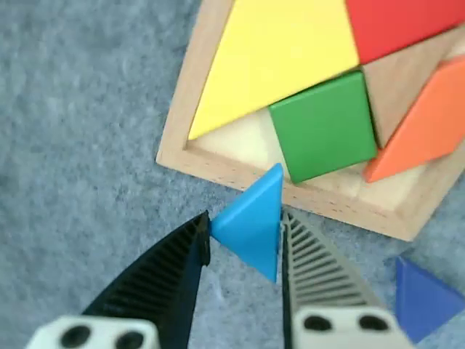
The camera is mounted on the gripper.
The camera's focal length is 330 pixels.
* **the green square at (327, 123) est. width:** 36 millimeters
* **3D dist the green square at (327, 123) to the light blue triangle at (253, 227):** 48 millimeters
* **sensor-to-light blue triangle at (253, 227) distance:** 119 millimeters
